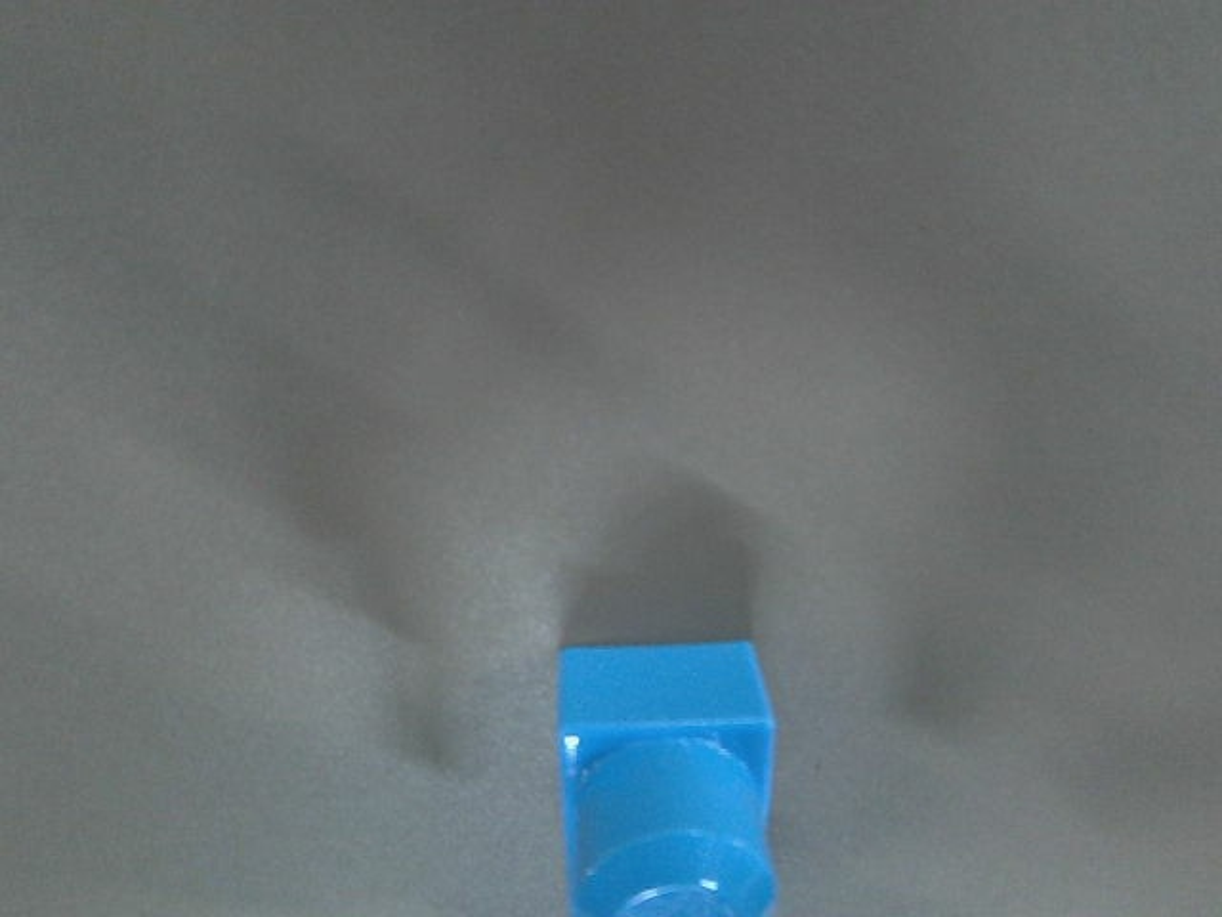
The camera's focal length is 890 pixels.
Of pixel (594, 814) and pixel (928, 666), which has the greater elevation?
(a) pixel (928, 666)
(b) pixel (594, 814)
b
